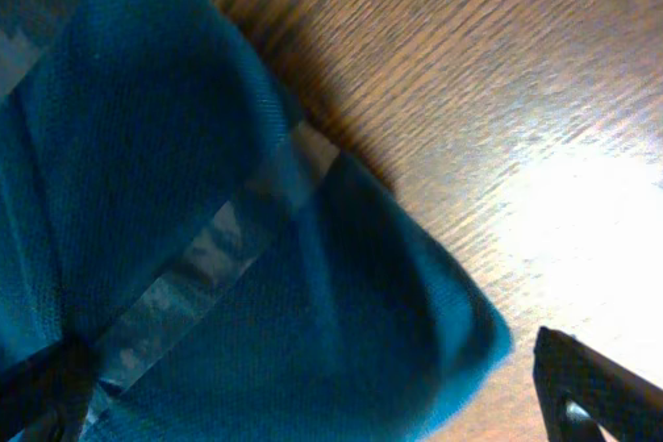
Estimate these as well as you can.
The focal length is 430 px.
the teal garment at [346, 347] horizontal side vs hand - Right.
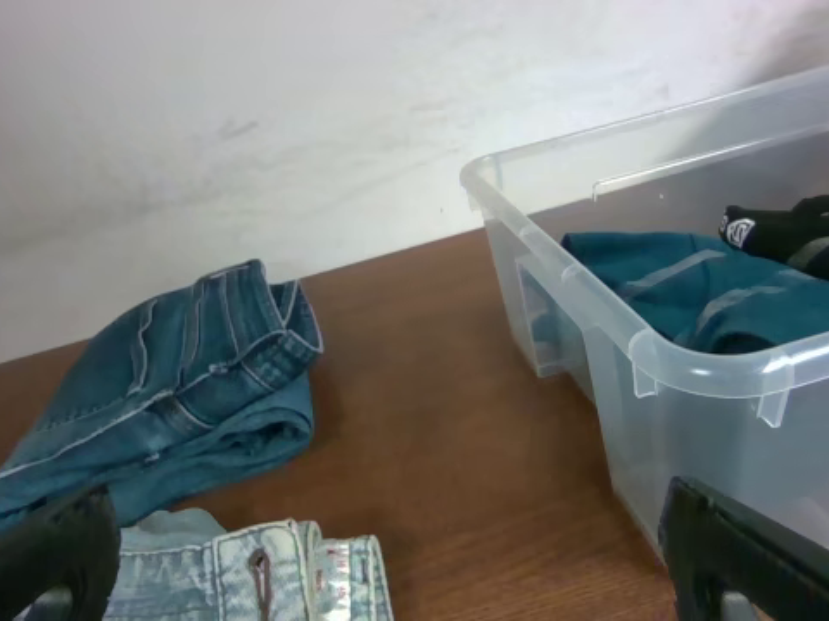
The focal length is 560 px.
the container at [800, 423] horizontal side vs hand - Right.
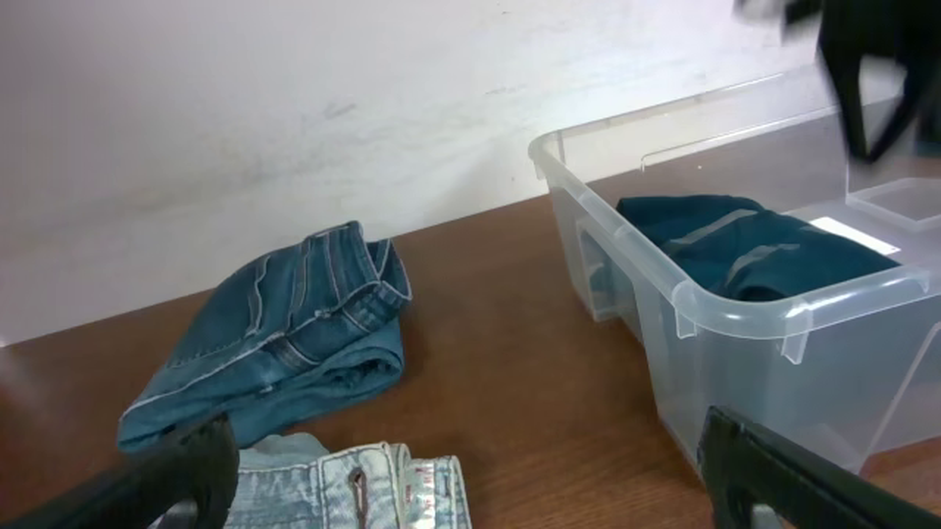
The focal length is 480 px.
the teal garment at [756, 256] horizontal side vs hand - Right.
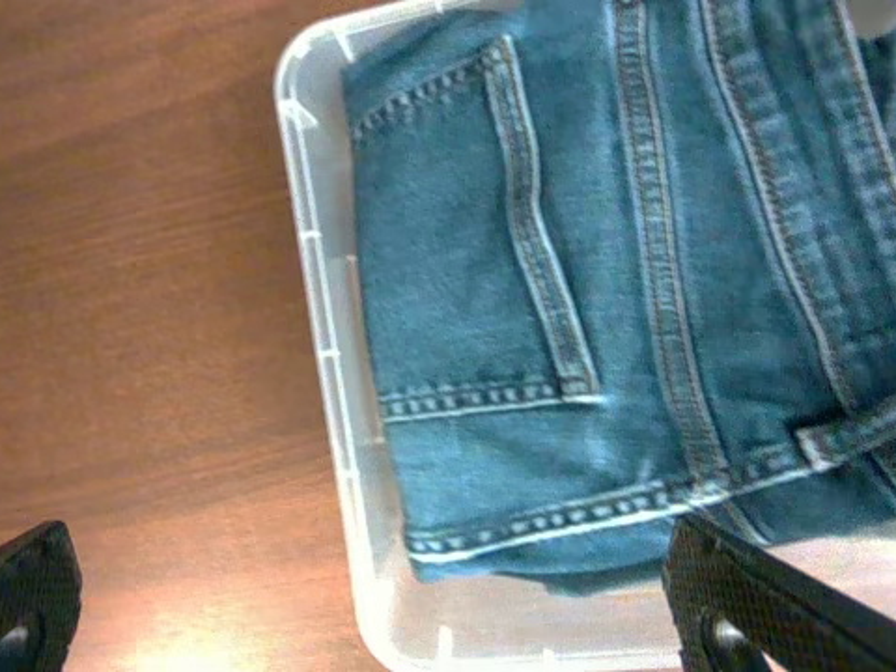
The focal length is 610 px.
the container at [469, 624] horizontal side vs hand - Right.
